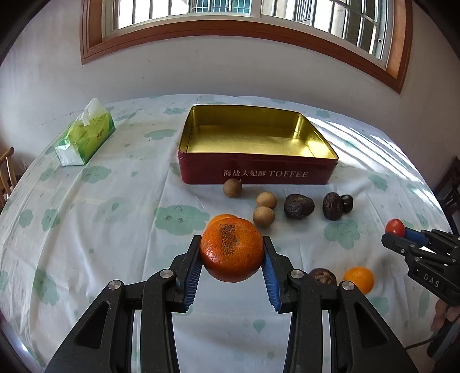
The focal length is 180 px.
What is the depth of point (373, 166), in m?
0.324
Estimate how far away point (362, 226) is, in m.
0.208
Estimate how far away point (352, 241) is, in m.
0.192
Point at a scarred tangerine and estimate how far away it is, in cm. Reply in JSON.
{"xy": [232, 248], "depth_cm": 9.5}
